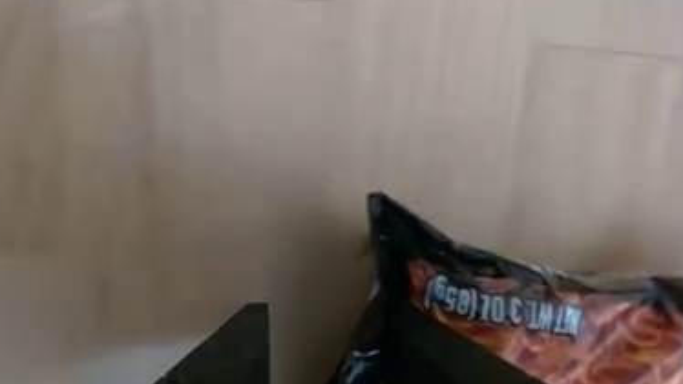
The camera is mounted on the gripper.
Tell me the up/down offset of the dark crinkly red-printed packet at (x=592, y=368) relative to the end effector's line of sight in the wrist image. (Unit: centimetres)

0.9 centimetres down.

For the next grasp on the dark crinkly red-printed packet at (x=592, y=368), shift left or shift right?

Right.

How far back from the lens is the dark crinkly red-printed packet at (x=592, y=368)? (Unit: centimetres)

~11.2 centimetres.

